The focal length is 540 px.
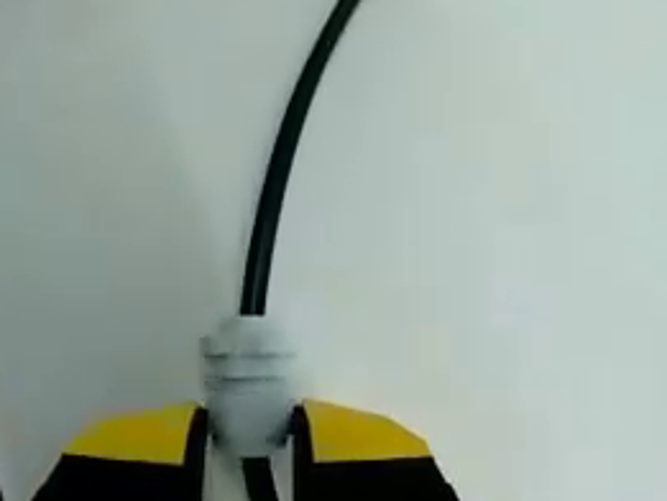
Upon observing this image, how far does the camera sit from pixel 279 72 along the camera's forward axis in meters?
0.169

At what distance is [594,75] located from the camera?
16.0 cm

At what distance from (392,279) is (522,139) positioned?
2.30 inches

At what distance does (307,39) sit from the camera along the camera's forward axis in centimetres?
17.2

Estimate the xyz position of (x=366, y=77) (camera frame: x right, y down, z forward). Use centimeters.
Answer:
(1.2, -5.4, 16.7)

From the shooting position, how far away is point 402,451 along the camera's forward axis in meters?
0.090

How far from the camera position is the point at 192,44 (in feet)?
0.577

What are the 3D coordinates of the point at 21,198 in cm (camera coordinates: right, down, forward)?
(-10.8, -1.5, 16.6)

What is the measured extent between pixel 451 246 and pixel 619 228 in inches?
2.11

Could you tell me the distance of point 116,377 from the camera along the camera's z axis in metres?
0.149

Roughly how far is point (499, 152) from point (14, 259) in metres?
0.161

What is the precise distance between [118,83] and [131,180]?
4.0 centimetres

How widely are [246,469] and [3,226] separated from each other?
11.7cm

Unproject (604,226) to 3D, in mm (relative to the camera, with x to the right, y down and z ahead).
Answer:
(81, -4, 148)

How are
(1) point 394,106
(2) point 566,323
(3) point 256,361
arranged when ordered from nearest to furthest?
(3) point 256,361
(2) point 566,323
(1) point 394,106

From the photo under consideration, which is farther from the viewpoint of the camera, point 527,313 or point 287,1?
point 287,1

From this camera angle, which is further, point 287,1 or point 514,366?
point 287,1

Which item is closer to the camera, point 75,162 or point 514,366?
point 514,366

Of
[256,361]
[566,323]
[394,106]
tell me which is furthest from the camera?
[394,106]

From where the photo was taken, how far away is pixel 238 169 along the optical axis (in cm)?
16.2

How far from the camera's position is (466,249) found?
151mm

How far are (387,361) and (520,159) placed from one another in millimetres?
70

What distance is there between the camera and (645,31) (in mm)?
163
